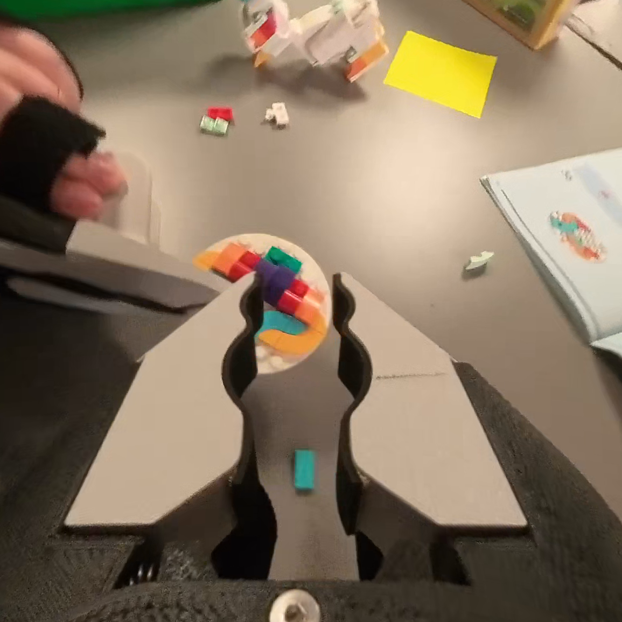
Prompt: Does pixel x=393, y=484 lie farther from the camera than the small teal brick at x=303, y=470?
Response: No

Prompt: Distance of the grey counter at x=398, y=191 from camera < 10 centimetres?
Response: No

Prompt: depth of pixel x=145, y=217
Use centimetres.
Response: 17.2 centimetres

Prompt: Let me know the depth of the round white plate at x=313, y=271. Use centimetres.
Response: 19.6 centimetres

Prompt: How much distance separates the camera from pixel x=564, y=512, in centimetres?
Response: 6.6 centimetres

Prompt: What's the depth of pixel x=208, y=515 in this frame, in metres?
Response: 0.068 metres

